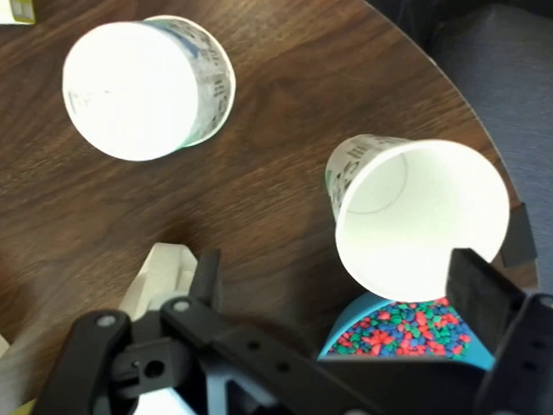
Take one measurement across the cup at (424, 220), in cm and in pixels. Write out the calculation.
Real size ≈ 9.1 cm
Edge pixels: (334, 214), (507, 227)
Size in pixels = √((507 - 334)² + (227 - 214)²) = 173 px
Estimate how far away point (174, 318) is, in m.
0.108
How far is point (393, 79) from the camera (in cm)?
30.4
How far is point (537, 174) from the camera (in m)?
1.033
